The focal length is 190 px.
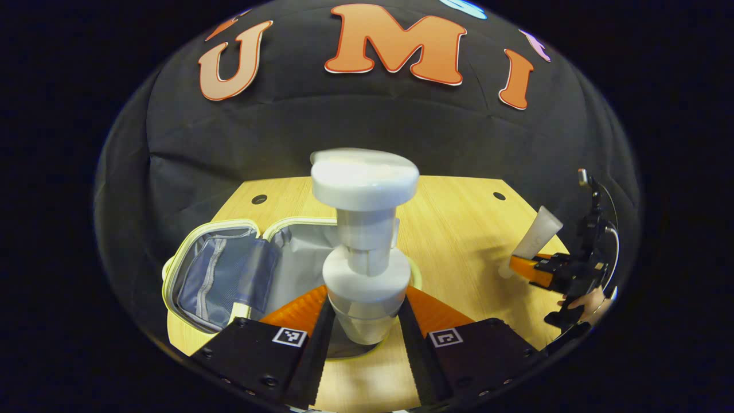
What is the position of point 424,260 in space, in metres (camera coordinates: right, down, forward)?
(0.126, 0.124, 0.370)

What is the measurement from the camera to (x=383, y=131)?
1.663ft

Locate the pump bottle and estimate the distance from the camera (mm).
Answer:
[365,246], 79 mm

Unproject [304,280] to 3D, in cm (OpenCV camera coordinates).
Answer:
(-11.9, 15.3, 31.8)

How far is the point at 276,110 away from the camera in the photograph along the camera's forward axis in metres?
0.42

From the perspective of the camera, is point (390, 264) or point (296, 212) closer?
point (390, 264)

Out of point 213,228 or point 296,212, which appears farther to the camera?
point 296,212

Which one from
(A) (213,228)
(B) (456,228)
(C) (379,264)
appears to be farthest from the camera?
(B) (456,228)

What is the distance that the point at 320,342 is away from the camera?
0.07 m

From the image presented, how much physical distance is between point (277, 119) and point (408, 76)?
40.5cm

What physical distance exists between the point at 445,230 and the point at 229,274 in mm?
519

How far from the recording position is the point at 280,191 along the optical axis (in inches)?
23.25

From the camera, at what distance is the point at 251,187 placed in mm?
609

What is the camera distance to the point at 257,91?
1.176ft

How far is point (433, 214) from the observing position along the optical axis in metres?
0.50

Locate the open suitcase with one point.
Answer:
[189, 269]

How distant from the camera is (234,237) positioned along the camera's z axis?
0.35 meters

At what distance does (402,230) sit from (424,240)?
64 millimetres

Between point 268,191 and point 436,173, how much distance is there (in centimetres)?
63.2
